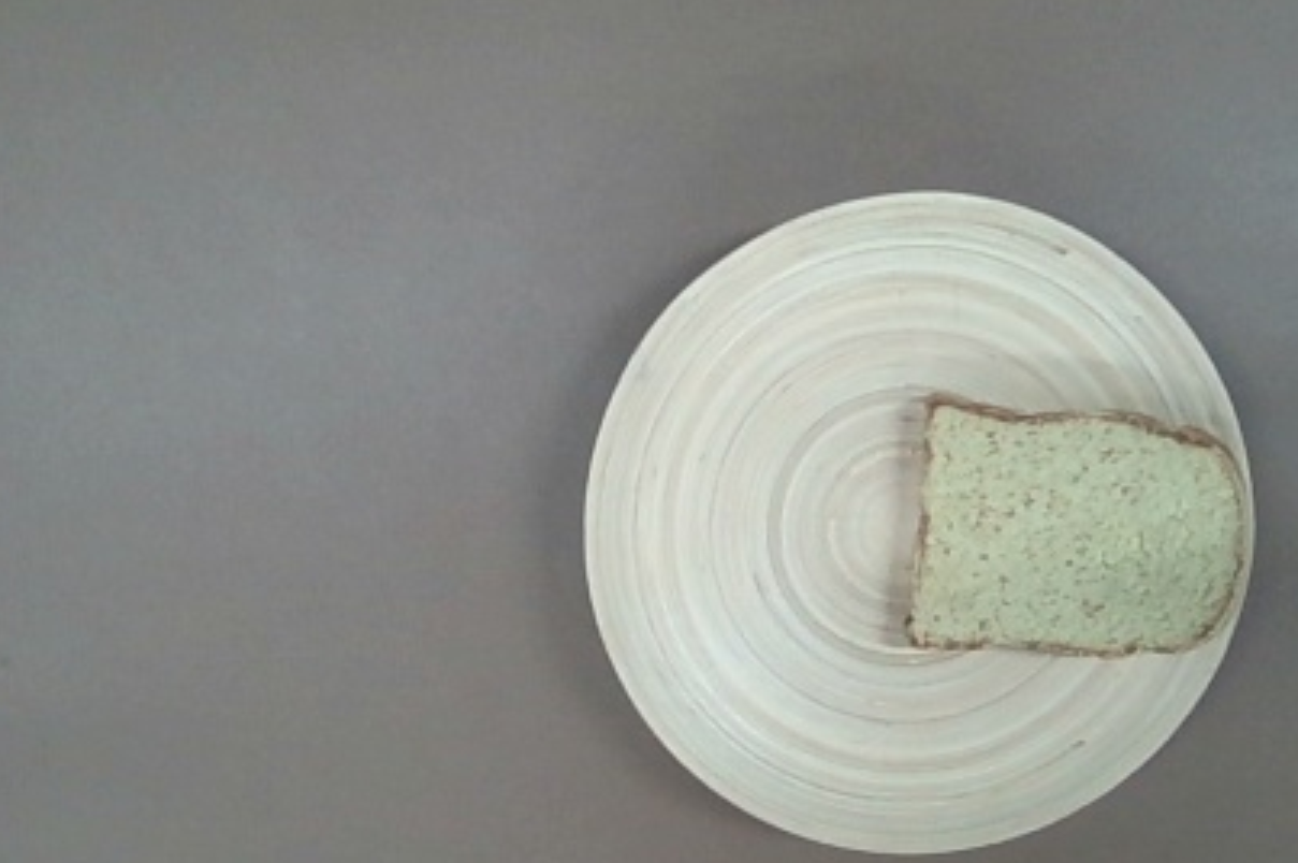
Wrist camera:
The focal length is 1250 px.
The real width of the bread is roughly 13.9 cm.
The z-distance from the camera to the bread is 56.3 cm.
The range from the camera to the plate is 59.1 cm.
